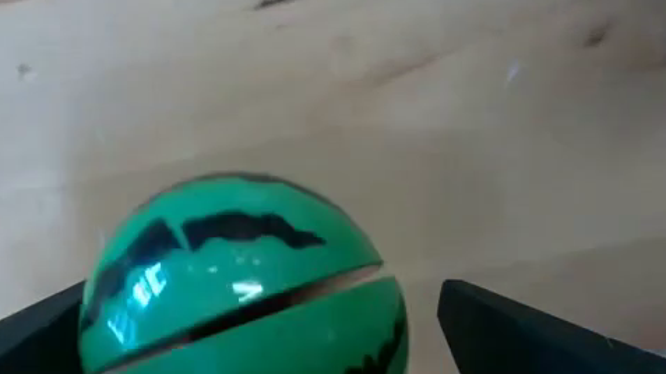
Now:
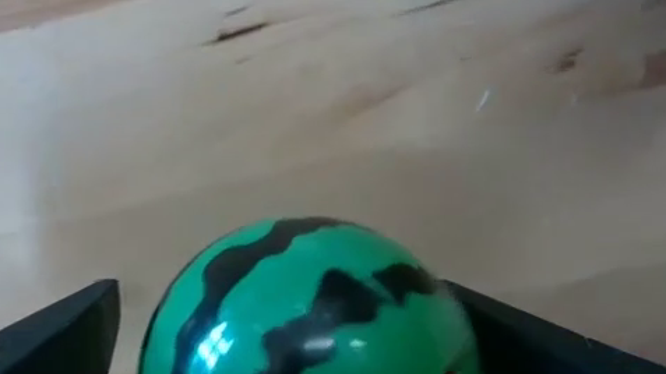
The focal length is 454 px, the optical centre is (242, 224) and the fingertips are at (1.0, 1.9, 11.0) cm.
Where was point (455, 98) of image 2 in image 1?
[484, 70]
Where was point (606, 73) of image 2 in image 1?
[634, 49]
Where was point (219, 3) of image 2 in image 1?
out of view
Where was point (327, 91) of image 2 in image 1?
[360, 59]
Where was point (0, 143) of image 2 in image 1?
[47, 98]
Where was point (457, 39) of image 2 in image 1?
[488, 12]
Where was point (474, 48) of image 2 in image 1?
[505, 21]
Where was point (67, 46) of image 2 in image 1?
[119, 7]
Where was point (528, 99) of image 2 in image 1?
[555, 73]
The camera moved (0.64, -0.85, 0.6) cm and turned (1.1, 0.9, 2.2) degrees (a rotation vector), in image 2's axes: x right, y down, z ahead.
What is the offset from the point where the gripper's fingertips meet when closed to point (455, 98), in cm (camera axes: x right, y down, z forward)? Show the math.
Same point in image 1: (484, 70)
Lens distortion: small
Without the rotation = (484, 70) rotated by (-1.1, -0.9, -2.2) degrees = (468, 72)
Disparity in y = 72 − 98 = -26 px
Pixels from centre = 72 − 224 = -152 px
Depth = (focal length × move down − pixels from centre × move ahead) / disparity = (454 × (-0.85) − (-152) × 0.6) / (-26) = (-385.9 − (-91.2)) / (-26) = -294.7 / (-26) = 11.3 cm
Right of the camera = (x − centre x) × depth / focal length = (455 − 242) × 11.3 / 454 = 5.3 cm
Down from the camera = (y − centre y) × depth / focal length = (98 − 224) × 11.3 / 454 = -3.1 cm
From the fingertips = (right, down, depth) − fingertips = (5.3, -3.1, 11.3) − (1.0, 1.9, 11.0) = (4.3, -5.0, 0.3) cm
Between the fingers? no
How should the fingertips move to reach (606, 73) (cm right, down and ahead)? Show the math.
Same point in image 1: (634, 49)
Lens distortion: small
Without the rotation = (634, 49) rotated by (-1.1, -0.9, -2.2) degrees = (612, 47)
Disparity in y = 47 − 73 = -26 px
Pixels from centre = 47 − 224 = -177 px
Depth = (focal length × move down − pixels from centre × move ahead) / disparity = (454 × (-0.85) − (-177) × 0.6) / (-26) = (-385.9 − (-106.2)) / (-26) = -279.7 / (-26) = 10.8 cm
Right of the camera ≈ 8.8 cm
Down from the camera ≈ -3.7 cm
From the fingertips = (right, down, depth) − fingertips = (8.8, -3.7, 10.8) − (1.0, 1.9, 11.0) = (7.8, -5.6, -0.2) cm
Between the fingers? no
